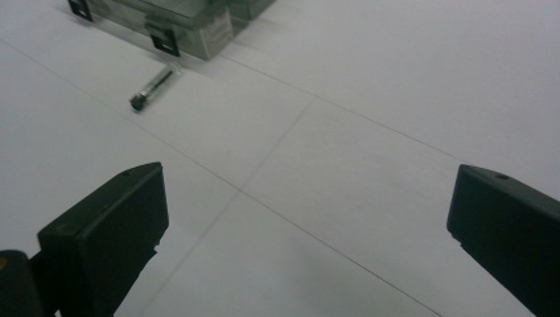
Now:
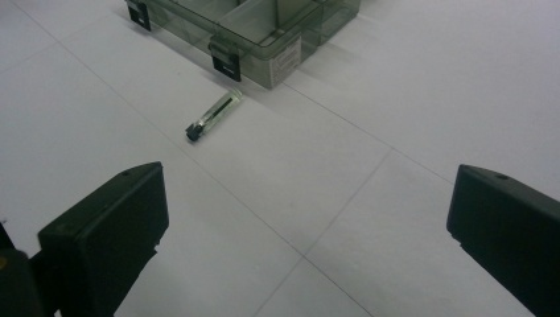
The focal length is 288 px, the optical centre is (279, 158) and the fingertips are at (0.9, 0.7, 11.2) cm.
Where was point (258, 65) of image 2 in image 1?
[193, 40]
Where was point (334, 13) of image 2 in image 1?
out of view
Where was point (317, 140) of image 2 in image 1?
[250, 98]
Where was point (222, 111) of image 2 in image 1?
[164, 83]
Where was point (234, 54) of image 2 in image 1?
[168, 30]
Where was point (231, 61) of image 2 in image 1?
[166, 36]
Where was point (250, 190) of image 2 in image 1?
[192, 144]
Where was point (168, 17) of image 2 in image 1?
[109, 8]
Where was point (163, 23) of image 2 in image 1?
[104, 14]
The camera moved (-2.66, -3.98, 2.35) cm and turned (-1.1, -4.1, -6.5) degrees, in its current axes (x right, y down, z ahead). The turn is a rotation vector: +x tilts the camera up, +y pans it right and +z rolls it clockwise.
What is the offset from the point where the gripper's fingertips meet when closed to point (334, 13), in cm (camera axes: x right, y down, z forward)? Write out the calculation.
Match in image 1: out of view, so can't triangulate
Estimated depth ≈ 22.6 cm
Right of the camera = (x − centre x) × depth ÷ focal length = (334 − 279) × 22.6 ÷ 288 = 4.3 cm
Down from the camera = (y − centre y) × depth ÷ focal length = (13 − 158) × 22.6 ÷ 288 = -11.4 cm
Offset = (right, down, depth) − fingertips = (4.3, -11.4, 22.6) − (0.9, 0.7, 11.2) = (3.4, -12.1, 11.4) cm
Between the fingers? no
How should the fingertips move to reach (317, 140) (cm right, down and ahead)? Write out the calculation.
Match in image 1: (250, 98)
Lens distortion: small
Corrected for the turn = (250, 98) rotated by (1.1, 4.1, 6.5) degrees = (278, 91)
Disparity in y = 91 − 140 = -49 px
Pixels from centre = 91 − 158 = -67 px
Depth = (focal length × move down − pixels from centre × move ahead) ÷ disparity = (288 × (-3.98) − (-67) × 2.35) ÷ (-49) = (-1146.24 − (-157.45)) ÷ (-49) = -988.79 ÷ (-49) = 20.2 cm
Right of the camera = (x − centre x) × depth ÷ focal length = (317 − 279) × 20.2 ÷ 288 = 2.7 cm
Down from the camera = (y − centre y) × depth ÷ focal length = (140 − 158) × 20.2 ÷ 288 = -1.3 cm
Offset = (right, down, depth) − fingertips = (2.7, -1.3, 20.2) − (0.9, 0.7, 11.2) = (1.8, -2.0, 9.0) cm
Between the fingers? no
